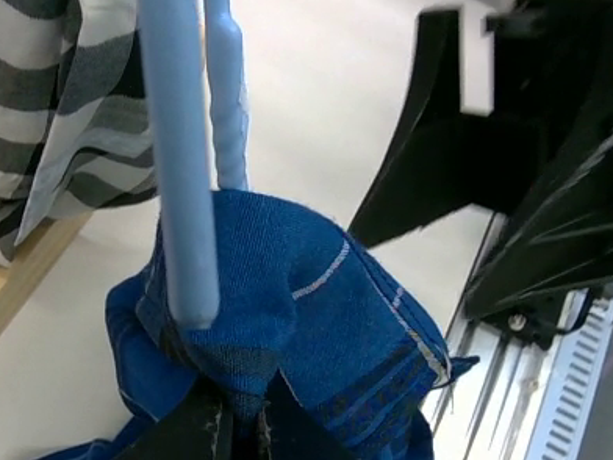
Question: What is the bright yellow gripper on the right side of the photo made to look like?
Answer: It isn't yellow; it's black.

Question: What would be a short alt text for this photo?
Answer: Robot gripper holding bunched fabric

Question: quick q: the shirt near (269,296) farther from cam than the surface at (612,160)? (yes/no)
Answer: No

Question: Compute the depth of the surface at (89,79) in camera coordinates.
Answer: 22.7 cm

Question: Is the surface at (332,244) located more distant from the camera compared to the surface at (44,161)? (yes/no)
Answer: No

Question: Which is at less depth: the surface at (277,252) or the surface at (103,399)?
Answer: The surface at (277,252)

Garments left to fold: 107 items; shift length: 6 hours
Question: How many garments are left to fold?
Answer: 107 items

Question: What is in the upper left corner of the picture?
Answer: It is a piece of striped fabric in grey and white.

